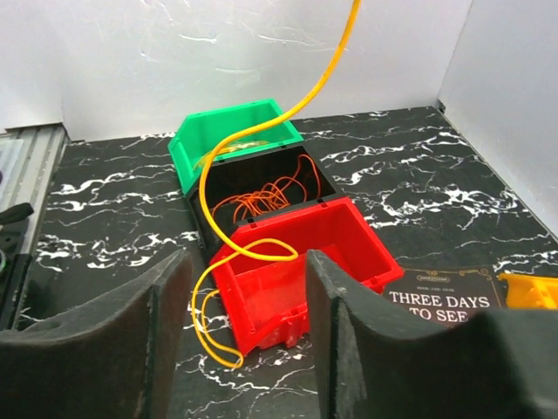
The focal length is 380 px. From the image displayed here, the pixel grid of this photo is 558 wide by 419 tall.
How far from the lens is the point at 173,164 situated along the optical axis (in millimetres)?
566

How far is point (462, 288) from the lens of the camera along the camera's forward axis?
459mm

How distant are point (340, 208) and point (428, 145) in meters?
0.31

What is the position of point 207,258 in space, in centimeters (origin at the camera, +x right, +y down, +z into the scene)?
(-8.7, 5.9, 45.0)

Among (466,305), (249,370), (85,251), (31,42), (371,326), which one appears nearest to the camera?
(371,326)

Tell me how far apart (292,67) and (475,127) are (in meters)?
0.35

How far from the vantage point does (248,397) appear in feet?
1.23

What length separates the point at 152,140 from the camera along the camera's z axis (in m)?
0.66

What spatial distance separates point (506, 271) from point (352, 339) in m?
0.50

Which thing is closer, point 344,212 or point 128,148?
point 344,212

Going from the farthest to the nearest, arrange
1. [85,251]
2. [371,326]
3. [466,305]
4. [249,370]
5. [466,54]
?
[466,54] → [85,251] → [466,305] → [249,370] → [371,326]

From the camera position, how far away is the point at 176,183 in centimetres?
58.5

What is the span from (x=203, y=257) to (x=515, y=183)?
50.1 centimetres

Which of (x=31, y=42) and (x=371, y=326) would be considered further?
(x=31, y=42)

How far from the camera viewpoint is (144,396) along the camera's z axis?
0.09 metres

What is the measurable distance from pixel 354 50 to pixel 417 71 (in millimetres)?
146

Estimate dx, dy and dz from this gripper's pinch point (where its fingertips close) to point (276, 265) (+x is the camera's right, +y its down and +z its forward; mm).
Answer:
(10, 52, 329)

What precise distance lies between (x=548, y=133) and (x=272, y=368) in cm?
51.6

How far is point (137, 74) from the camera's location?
0.64m

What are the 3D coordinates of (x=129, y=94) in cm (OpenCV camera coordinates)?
(-26.4, -20.2, 65.7)

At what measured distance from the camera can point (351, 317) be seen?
0.269 feet

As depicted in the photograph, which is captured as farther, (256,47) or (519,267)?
(256,47)

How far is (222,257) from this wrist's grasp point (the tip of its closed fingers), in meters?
0.29

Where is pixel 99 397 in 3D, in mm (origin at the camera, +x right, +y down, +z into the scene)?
(-33, 35, 68)

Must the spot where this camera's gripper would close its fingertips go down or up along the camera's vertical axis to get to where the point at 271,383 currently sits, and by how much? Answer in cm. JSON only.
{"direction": "down", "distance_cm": 16.0}

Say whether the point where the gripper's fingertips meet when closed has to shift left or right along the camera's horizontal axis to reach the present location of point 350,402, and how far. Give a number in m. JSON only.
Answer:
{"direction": "right", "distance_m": 0.029}

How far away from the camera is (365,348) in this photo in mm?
70
